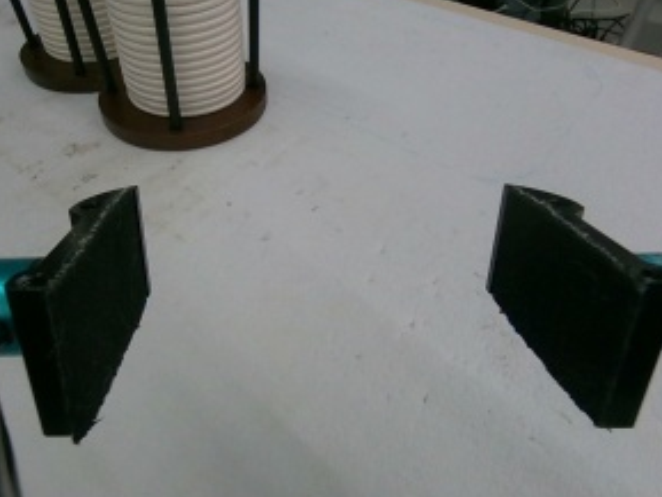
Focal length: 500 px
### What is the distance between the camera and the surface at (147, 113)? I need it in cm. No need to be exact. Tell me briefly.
Looks like 29 centimeters.

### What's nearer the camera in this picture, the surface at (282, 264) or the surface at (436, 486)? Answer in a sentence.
Pretty sure it's the surface at (436, 486).

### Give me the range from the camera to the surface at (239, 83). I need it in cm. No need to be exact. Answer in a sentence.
The depth is 30 centimeters.

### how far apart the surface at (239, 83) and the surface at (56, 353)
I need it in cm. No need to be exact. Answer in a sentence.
I'd say 26 centimeters.

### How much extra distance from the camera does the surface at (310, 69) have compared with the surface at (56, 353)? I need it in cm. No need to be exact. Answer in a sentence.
The surface at (310, 69) is farther by 29 centimeters.

